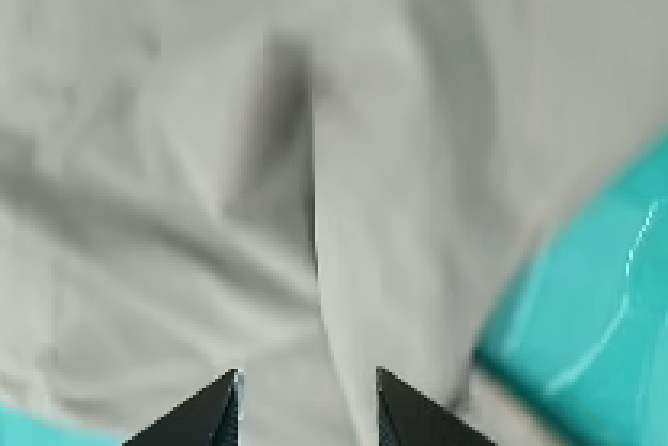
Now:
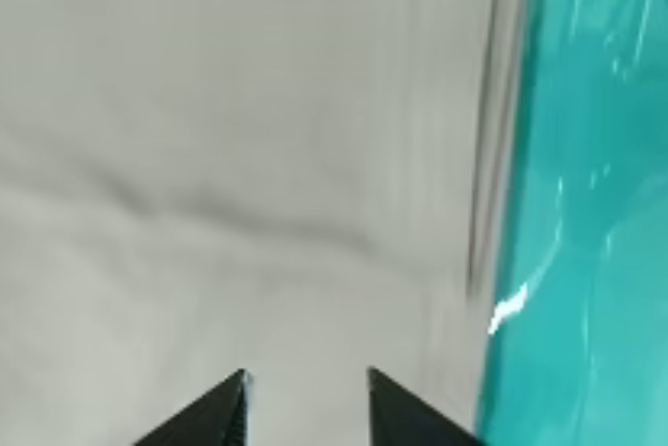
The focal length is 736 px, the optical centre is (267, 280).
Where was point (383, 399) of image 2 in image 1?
on the gripper
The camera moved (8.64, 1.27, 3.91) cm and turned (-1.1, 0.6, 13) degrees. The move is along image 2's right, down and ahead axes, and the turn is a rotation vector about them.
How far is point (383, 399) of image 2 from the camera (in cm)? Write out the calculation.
Match in image 1: it moves with the camera, so can't triangulate
Depth by eye ≈ 15.4 cm
